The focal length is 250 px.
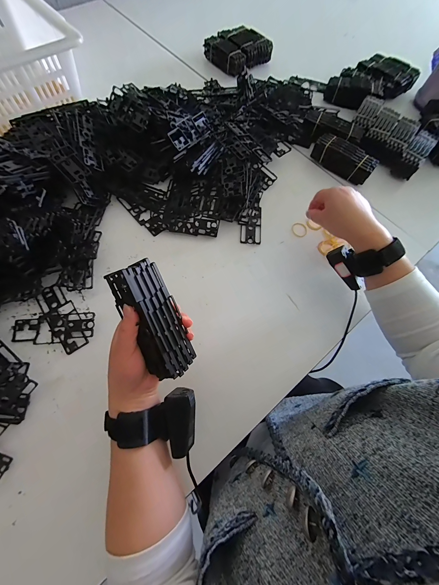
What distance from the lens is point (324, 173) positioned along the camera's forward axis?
0.541 metres

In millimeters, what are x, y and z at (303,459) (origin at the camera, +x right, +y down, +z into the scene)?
(85, 168, 247)

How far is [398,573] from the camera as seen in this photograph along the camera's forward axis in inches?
5.42

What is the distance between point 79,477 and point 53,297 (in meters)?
0.265

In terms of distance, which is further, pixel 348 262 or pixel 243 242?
pixel 243 242

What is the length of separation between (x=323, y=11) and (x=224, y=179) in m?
1.452

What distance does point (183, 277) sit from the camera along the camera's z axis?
42.7 centimetres

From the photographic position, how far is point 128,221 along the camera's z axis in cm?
46.4

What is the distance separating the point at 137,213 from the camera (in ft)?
1.551

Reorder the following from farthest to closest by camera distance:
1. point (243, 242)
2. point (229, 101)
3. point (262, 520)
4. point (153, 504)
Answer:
1. point (229, 101)
2. point (243, 242)
3. point (153, 504)
4. point (262, 520)

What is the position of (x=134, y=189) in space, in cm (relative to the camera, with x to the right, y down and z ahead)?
(-16.7, -20.1, 47.9)

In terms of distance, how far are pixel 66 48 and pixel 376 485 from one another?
795mm

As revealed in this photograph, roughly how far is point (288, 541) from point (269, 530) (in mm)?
19

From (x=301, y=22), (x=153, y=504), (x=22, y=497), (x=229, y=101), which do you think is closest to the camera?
(x=153, y=504)

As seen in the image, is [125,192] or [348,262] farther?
[125,192]

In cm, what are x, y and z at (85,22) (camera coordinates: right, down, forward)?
(-40.1, -81.1, 73.7)

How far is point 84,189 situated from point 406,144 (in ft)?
2.146

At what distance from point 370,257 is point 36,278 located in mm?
495

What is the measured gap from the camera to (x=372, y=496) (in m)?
0.178

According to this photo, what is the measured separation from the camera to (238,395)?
0.400m

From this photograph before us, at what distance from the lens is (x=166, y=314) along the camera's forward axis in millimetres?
261

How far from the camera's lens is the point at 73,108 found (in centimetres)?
46.6

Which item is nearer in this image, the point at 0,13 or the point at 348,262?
the point at 348,262
